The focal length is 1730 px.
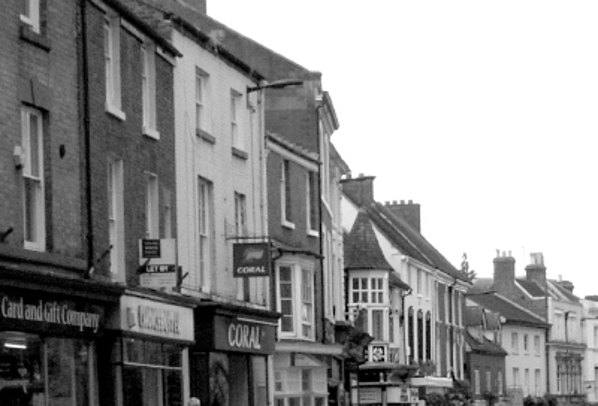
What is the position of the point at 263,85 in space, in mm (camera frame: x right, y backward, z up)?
(-721, -35862, 2424)

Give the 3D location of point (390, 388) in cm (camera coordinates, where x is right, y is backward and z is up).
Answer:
(322, -6055, -652)

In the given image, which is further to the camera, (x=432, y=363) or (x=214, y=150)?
(x=432, y=363)

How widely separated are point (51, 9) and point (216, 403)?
10.7 meters

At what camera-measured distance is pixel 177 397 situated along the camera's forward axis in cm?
3075

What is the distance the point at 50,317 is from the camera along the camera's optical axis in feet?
78.9

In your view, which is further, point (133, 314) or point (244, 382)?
point (244, 382)

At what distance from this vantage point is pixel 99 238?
27.3 m

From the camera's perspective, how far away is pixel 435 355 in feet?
252

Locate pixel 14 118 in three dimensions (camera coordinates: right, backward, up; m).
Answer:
(-3.91, -24.22, 1.17)

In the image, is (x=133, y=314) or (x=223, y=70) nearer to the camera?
(x=133, y=314)

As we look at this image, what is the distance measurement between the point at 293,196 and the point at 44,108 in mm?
17658

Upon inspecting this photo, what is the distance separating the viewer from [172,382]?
30.5 meters

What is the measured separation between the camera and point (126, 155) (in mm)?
29124

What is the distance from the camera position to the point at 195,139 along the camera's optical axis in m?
33.6

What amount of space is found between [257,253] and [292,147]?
8423 mm

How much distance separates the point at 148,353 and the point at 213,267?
237 inches

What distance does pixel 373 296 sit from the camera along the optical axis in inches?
2533

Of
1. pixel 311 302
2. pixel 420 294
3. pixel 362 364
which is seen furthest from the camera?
pixel 420 294

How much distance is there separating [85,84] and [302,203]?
54.9ft

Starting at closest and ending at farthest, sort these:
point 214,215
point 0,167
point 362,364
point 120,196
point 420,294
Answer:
point 0,167 < point 120,196 < point 214,215 < point 362,364 < point 420,294

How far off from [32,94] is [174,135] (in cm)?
736

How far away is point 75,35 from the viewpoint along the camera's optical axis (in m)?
26.8
